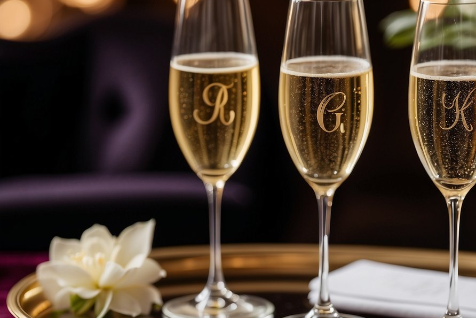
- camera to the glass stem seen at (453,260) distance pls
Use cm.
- Along the camera's viewing axis, the glass stem seen at (453,260) is 85.3 cm out.
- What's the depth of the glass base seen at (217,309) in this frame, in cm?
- Along the camera's viewing axis, the glass base seen at (217,309) is 93.6 cm out.
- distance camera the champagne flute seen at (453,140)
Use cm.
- The champagne flute seen at (453,140) appears at a camera distance of 81.8 cm.
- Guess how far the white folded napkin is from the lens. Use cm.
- Along the camera's viewing axis, the white folded napkin is 92.0 cm out.
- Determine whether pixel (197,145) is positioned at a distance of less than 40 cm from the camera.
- Nope.
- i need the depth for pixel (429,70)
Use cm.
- Measured from the camera, pixel (429,70) is 81.8 cm away.
